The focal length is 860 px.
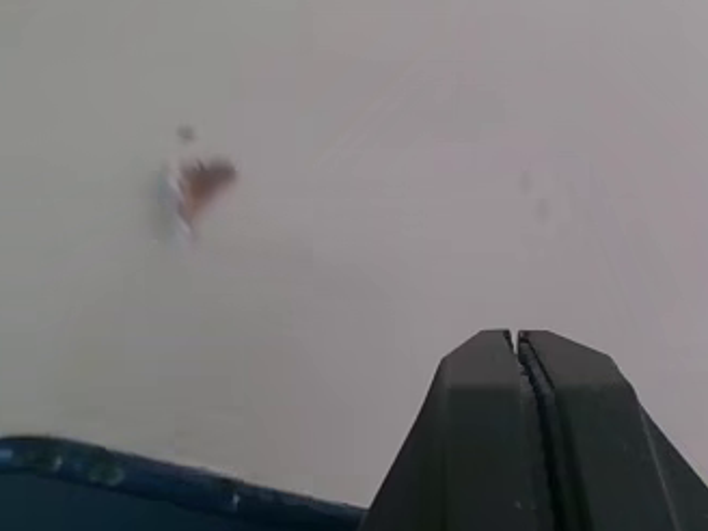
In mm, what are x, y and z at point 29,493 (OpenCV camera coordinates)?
(-35, 25, 94)

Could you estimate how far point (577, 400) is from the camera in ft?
0.239

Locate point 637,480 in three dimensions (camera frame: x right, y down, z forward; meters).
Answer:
(0.022, 0.017, 0.065)

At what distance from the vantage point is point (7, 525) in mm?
92

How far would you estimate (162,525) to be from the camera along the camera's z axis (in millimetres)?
88

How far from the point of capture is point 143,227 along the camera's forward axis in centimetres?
13.5

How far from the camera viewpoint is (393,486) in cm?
6.8

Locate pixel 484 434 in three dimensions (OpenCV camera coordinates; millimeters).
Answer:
(11, 14, 70)

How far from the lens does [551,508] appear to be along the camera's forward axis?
0.214 feet

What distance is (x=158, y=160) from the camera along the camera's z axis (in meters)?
0.139

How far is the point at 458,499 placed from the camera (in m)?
0.063

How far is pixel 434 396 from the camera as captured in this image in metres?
0.076
